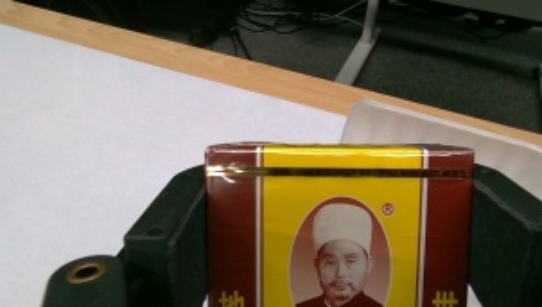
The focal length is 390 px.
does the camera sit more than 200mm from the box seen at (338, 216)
no

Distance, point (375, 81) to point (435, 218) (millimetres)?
around 1505mm

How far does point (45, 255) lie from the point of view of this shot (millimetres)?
around 261mm

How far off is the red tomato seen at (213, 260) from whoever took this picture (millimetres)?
red tomato not found

